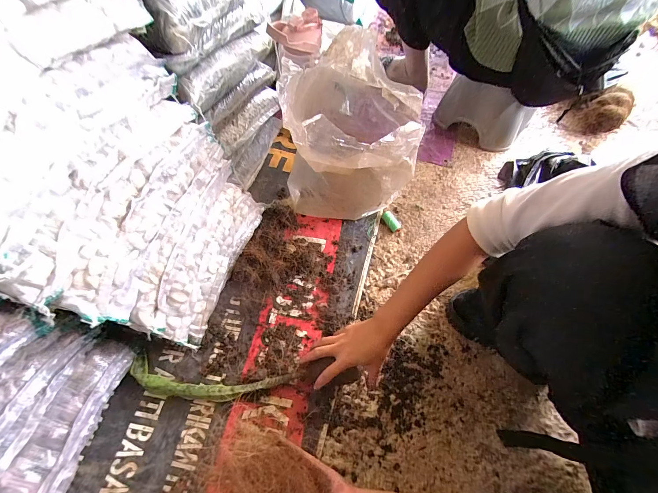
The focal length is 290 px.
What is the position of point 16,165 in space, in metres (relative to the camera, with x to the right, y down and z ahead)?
(-0.296, -0.077, 0.271)

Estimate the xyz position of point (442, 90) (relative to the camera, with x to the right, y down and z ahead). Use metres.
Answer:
(0.361, -0.499, 0.910)

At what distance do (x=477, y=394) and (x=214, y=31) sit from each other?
82.0cm

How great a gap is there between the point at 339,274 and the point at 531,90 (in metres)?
0.578

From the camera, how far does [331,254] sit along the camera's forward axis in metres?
0.647

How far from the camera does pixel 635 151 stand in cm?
85.5

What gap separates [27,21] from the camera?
263mm

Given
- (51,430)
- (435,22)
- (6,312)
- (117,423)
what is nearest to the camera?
(6,312)

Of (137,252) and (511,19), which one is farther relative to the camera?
(511,19)

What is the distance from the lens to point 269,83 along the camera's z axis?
0.732 meters

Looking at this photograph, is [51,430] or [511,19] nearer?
[51,430]

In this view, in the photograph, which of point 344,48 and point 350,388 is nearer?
point 344,48

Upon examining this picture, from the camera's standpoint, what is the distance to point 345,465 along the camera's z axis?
46.1 centimetres

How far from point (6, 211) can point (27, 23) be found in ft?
0.570

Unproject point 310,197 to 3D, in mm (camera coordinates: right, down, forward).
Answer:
(-43, -110, 642)

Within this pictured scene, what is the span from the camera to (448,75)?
0.938 metres

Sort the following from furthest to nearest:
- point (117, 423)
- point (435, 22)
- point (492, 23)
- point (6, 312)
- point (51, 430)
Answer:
1. point (435, 22)
2. point (492, 23)
3. point (117, 423)
4. point (51, 430)
5. point (6, 312)

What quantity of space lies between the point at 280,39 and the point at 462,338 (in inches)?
27.88

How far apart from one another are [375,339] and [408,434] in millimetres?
187

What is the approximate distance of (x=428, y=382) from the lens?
0.522 m

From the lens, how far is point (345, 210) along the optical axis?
0.615 metres

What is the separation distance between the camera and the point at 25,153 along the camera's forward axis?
0.908 feet

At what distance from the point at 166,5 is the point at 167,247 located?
0.340m
